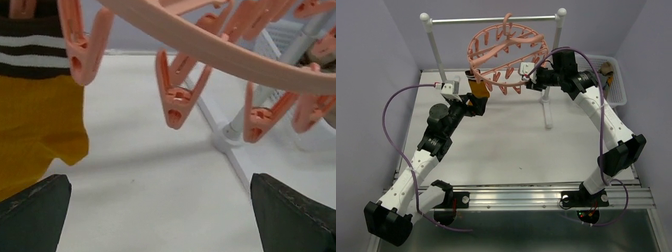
How far from the camera would you say pixel (13, 220) is?
A) 1.1 cm
B) 9.7 cm
C) 2.3 cm
D) 4.7 cm
B)
Under 80 cm from the camera, pixel (158, 132)?
A) Yes
B) No
A)
Am I right that pixel (135, 174) is closer to the camera than pixel (242, 85), or not?
A) No
B) Yes
B)
What's the depth to pixel (232, 244)?
A) 48.6 cm
B) 31.6 cm
C) 74.9 cm
A)
I need to know: is pixel (66, 227) over 92 cm from the camera?
A) Yes
B) No
B)
For this image, determine the depth of pixel (34, 225).
A) 11.2 cm
B) 51.3 cm
C) 110.1 cm
D) 23.9 cm
A)
Please compute the straight-line distance between pixel (232, 244) and pixel (135, 174).
A) 45.2 cm
B) 17.8 cm
C) 11.2 cm
D) 28.4 cm
B)
If you measured straight from pixel (242, 85) to pixel (158, 132) with a ruler, what would you get?
A) 8.7 cm
B) 15.5 cm
C) 27.7 cm
C)
